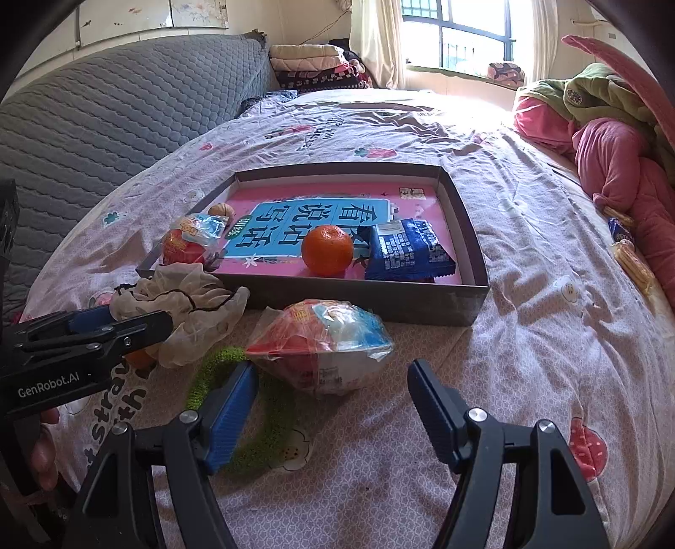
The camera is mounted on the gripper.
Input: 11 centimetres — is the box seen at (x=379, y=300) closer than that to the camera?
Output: Nope
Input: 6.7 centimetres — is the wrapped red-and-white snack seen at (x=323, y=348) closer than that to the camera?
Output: Nope
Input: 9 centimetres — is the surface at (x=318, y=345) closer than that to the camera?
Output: Nope
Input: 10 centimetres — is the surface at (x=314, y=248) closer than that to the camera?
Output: Nope
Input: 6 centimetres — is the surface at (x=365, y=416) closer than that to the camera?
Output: Nope
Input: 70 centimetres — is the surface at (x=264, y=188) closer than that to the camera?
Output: Yep
